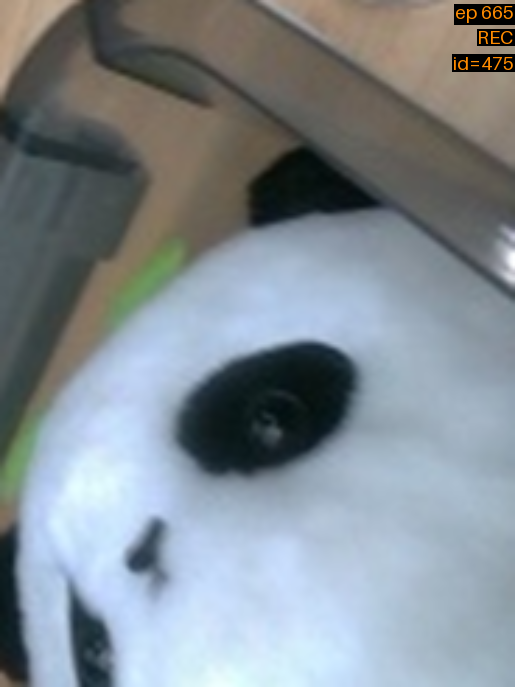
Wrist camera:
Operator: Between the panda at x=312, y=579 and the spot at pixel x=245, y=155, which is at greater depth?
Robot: The spot at pixel x=245, y=155
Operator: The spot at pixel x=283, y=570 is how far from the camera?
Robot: 13.7 cm
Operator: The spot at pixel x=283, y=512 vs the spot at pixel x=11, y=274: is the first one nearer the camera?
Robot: Yes
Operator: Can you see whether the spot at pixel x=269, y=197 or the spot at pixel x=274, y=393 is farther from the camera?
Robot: The spot at pixel x=269, y=197
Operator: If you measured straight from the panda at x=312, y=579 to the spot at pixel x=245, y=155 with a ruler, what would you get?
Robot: 7.6 cm
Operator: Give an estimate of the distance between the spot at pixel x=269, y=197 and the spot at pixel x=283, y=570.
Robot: 6.9 cm
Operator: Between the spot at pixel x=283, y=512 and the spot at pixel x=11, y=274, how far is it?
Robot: 6.5 cm
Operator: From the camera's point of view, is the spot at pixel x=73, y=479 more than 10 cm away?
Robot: Yes
